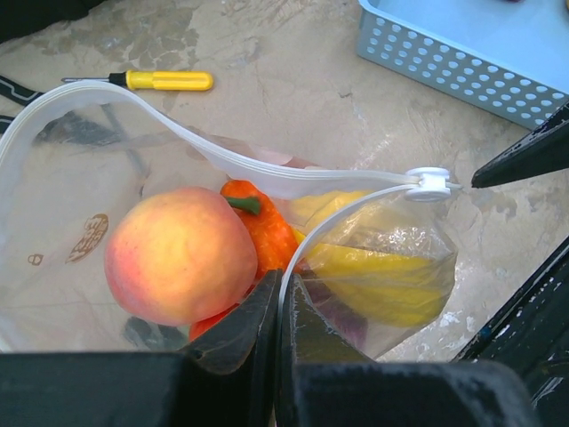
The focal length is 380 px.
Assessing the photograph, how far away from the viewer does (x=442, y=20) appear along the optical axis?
0.397 meters

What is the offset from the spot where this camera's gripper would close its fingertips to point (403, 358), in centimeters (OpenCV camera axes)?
(11.0, 10.9, 20.0)

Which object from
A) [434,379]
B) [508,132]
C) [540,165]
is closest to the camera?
[434,379]

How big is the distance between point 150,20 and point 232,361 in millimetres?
427

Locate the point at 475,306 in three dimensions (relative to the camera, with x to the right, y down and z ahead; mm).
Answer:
(182, 88, 354)

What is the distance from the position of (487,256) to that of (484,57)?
0.597 ft

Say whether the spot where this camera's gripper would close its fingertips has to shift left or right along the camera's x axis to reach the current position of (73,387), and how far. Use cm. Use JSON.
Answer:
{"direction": "left", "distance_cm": 1.8}

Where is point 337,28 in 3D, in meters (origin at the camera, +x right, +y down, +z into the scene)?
(0.056, -0.194, 0.401)

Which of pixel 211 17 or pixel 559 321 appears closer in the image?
pixel 559 321

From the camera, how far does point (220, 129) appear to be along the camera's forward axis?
385 millimetres

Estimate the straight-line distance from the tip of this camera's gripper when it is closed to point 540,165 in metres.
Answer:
0.137

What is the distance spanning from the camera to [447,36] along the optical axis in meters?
0.395

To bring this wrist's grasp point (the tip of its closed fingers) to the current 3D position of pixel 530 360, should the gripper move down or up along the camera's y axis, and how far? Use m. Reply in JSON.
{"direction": "down", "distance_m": 0.111}

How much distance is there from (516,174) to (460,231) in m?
0.192

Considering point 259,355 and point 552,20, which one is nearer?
point 259,355

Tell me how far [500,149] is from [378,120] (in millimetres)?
128

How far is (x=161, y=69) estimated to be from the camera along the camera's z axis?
0.397 m

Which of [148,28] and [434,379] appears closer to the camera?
[434,379]

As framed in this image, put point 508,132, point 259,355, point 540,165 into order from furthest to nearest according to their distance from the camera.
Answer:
point 508,132
point 540,165
point 259,355

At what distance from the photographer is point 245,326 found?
0.294 ft

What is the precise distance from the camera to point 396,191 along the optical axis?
126mm

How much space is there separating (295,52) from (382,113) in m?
0.111

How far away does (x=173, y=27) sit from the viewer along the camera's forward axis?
1.325 feet

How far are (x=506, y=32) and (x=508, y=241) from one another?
0.731 feet

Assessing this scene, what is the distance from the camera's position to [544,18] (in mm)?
395

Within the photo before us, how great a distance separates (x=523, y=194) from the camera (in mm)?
370

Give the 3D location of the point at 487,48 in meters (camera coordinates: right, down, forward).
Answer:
(0.214, -0.174, 0.392)
